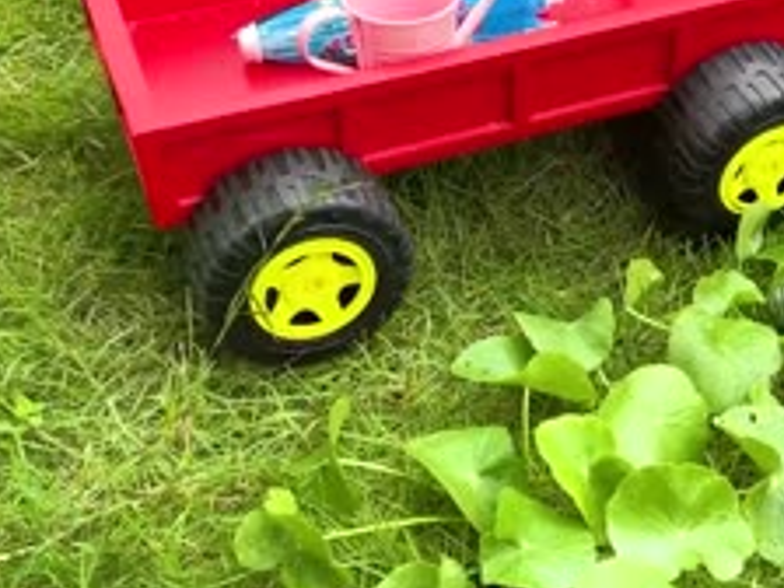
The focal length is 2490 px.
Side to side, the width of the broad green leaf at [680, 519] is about 0.08 m.
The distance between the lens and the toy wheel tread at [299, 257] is 1.36 m.
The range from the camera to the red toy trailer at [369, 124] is 1.39 m.
